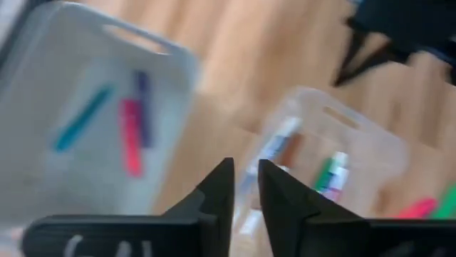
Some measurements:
Distance between end-effector fingertips and the purple marker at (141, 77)? Answer in m. Answer in a sentence.
It measures 0.208 meters.
